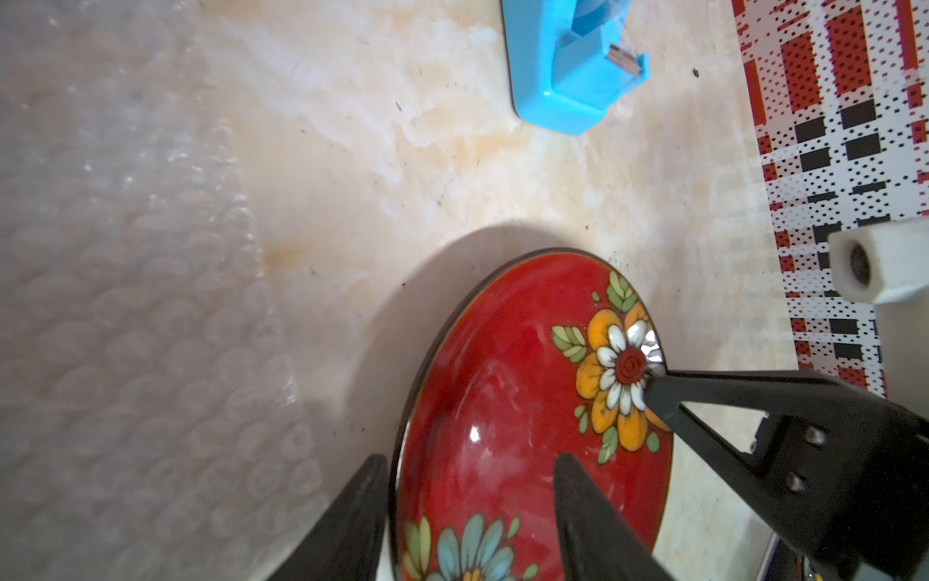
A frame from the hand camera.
Which horizontal and vertical shift centers the end effector on the blue tape dispenser?
A: 4.4 cm to the right and 10.2 cm down
B: 4.4 cm to the left and 10.2 cm up
C: 4.4 cm to the left and 10.2 cm down
D: 4.4 cm to the right and 10.2 cm up
Answer: D
For the plate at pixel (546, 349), what's the left/right correction for the gripper?
A: 3.6 cm to the right
B: 3.6 cm to the left
Answer: A
Lateral offset direction of the bubble wrap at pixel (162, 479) relative to the TCP: left or right?
A: right
B: left
Answer: B
